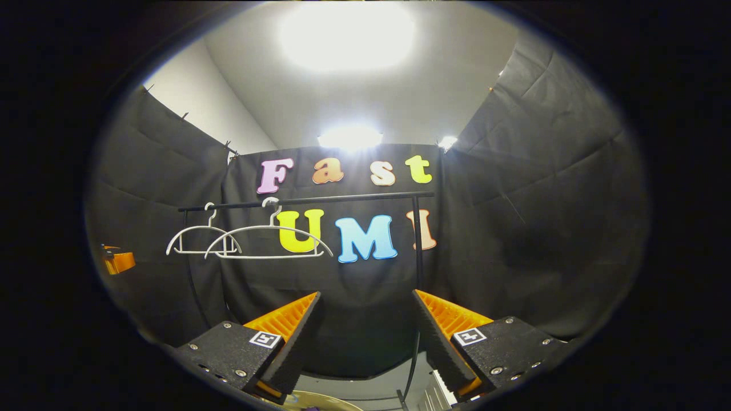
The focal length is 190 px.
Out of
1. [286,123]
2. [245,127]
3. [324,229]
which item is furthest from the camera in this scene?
[286,123]

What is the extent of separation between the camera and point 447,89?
64.38 inches

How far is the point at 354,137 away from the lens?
287.5 cm

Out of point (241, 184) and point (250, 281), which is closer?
point (250, 281)

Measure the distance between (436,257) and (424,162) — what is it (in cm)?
80.2

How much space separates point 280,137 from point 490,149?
2975mm

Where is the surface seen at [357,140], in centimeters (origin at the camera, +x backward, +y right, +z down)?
(-296.5, -16.1, -135.1)

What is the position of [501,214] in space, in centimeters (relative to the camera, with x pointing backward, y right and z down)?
(-64.0, 58.6, 2.8)

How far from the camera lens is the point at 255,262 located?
97.1 centimetres

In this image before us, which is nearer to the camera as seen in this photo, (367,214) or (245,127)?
(367,214)

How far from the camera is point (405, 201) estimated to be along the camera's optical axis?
1.21 meters

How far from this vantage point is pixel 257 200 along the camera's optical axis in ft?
3.74

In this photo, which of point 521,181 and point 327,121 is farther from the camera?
point 327,121

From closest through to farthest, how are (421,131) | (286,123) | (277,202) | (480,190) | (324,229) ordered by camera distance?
1. (277,202)
2. (480,190)
3. (324,229)
4. (286,123)
5. (421,131)

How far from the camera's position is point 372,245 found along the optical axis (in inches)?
41.93

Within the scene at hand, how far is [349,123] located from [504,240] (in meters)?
2.60

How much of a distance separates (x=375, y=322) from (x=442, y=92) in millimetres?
2720

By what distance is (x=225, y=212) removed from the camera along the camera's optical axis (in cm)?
103.5

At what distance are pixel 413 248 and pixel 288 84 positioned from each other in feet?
7.31

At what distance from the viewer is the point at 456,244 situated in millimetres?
1039

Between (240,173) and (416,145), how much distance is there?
1.47m

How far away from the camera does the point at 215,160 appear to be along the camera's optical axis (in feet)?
3.28

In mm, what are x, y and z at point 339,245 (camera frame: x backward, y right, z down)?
(-1065, -165, 247)
